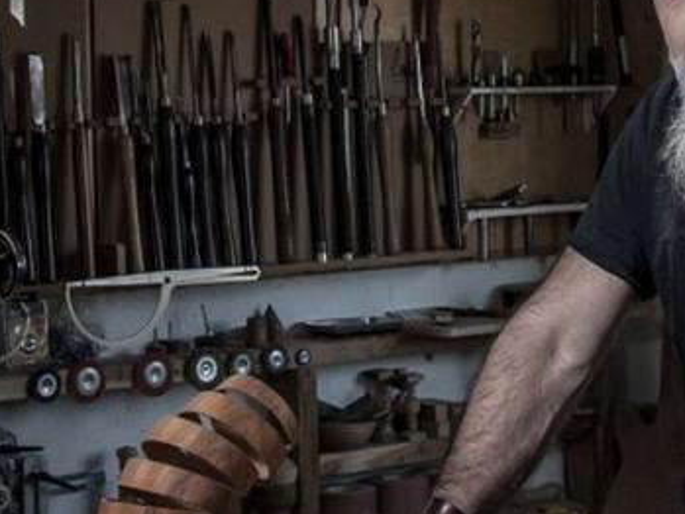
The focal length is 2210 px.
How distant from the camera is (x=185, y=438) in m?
2.18

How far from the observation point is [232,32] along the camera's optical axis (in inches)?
260

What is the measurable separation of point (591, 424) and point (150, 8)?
2043mm

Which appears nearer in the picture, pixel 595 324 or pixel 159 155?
pixel 595 324

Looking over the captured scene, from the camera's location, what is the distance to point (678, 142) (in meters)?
2.90

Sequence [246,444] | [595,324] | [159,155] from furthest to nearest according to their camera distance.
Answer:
1. [159,155]
2. [595,324]
3. [246,444]

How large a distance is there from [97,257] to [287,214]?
64 centimetres

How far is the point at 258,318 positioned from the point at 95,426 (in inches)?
21.5

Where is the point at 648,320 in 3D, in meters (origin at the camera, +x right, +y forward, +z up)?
(1.02, 7.34, -0.22)

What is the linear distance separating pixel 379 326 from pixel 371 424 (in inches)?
11.8

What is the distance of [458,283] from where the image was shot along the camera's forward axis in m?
7.20

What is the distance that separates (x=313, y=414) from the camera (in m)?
6.48

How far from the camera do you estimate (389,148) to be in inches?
274

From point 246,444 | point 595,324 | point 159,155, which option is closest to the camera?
point 246,444

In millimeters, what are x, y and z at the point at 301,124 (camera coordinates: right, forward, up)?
(-121, 6729, 399)

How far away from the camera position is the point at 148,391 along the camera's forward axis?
6.24 meters

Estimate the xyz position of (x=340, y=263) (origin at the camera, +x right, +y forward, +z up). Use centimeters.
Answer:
(0, 677, -2)

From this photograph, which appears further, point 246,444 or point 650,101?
point 650,101

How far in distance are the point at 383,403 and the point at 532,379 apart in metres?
3.87

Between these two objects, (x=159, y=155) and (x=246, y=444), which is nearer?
(x=246, y=444)

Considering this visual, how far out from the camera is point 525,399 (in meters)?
2.89

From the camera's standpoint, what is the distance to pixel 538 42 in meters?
7.29

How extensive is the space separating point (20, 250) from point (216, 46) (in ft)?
2.89
